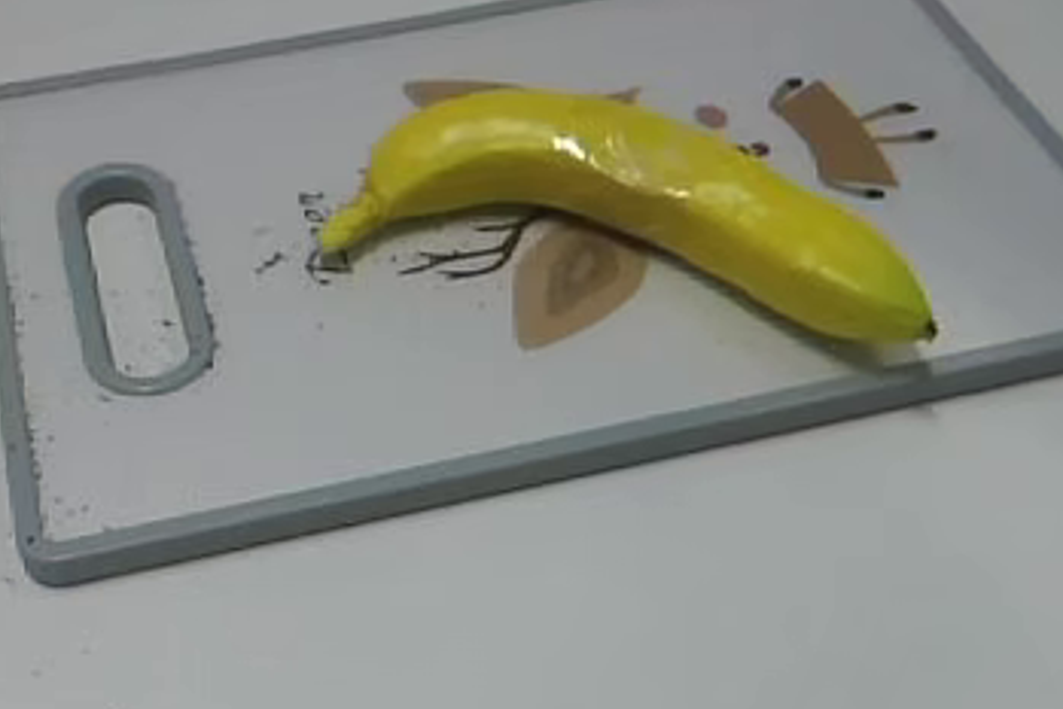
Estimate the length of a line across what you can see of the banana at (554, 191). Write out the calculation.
Real size ≈ 15.6 cm
Edge pixels: (372, 161), (892, 247)
Size in pixels = sqrt((892 - 372)^2 + (247 - 161)^2) = 527 px
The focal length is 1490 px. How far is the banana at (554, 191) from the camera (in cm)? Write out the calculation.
Depth = focal length * real size / size in pixels = 1490 * 15.6 / 527 = 44.1 cm
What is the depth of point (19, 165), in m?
0.506
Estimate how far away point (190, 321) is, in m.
0.453
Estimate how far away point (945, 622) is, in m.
0.382
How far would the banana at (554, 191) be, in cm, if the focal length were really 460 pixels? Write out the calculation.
Depth = focal length * real size / size in pixels = 460 * 15.6 / 527 = 13.6 cm
